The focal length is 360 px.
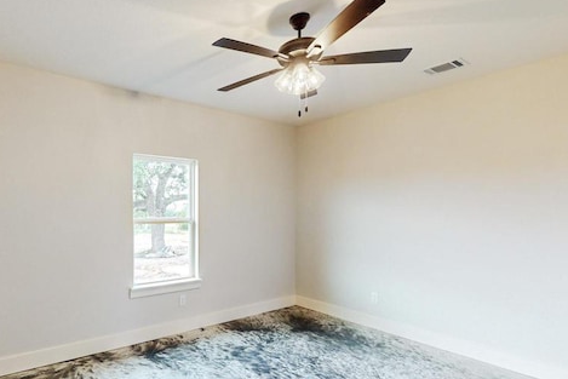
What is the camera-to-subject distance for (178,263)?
13.4ft

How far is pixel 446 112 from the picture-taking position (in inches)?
151

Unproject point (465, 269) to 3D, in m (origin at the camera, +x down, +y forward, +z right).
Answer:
(0.79, 3.63, 1.75)

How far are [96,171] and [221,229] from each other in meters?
1.62

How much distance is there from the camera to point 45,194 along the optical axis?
3037 millimetres

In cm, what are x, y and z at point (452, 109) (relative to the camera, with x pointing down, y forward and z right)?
(-78, 380, 165)

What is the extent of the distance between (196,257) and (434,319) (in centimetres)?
267

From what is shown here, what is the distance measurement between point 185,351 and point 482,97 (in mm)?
3729

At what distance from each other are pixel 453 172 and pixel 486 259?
888 millimetres

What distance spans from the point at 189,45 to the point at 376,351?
3.27 meters

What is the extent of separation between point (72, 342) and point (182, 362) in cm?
106

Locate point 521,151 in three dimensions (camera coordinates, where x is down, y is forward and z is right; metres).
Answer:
(-0.31, 3.37, 2.05)

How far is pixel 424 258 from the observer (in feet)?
12.9

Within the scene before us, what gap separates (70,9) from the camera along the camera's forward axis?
2174mm

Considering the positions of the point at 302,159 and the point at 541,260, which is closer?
the point at 541,260

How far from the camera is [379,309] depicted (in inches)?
166

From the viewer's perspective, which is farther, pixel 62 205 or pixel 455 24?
pixel 62 205

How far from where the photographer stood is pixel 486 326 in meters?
3.46

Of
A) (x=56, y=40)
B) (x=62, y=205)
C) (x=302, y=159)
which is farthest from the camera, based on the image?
(x=302, y=159)

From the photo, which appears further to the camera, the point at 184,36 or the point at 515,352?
the point at 515,352

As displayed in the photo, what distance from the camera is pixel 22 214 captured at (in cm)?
289

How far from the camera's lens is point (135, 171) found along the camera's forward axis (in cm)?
373

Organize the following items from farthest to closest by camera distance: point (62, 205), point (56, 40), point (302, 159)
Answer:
point (302, 159), point (62, 205), point (56, 40)
